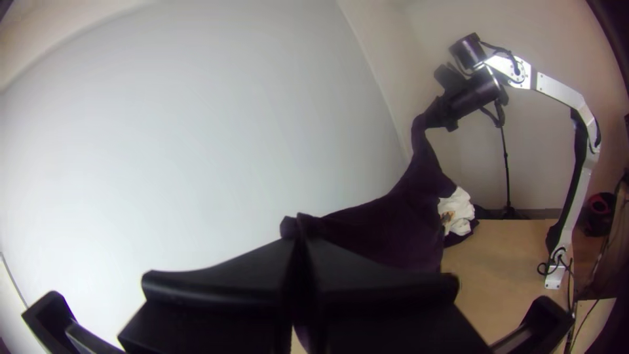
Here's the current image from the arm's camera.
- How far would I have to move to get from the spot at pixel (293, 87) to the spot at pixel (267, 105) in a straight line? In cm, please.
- 14.0 cm.
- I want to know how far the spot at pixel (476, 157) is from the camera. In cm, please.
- 151.3 cm.
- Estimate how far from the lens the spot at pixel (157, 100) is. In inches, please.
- 21.7 in.
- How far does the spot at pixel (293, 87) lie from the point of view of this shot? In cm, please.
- 79.9 cm.
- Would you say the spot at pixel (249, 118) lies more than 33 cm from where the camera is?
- Yes.
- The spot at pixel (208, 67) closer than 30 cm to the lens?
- No.
